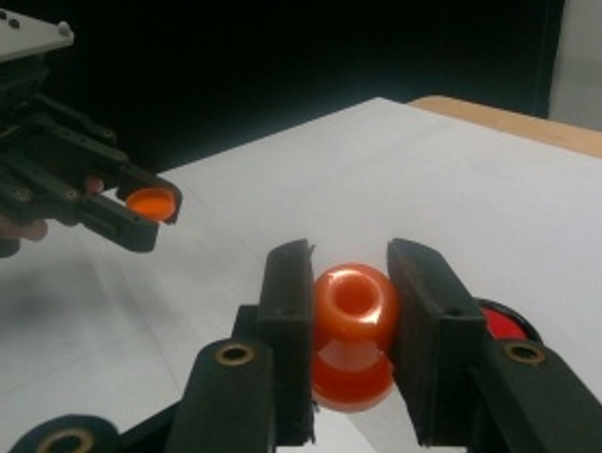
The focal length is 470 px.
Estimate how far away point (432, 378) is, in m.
0.068
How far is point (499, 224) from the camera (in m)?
0.345
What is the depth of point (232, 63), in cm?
84.1
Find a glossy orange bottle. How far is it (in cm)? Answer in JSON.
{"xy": [356, 298], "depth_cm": 8.5}
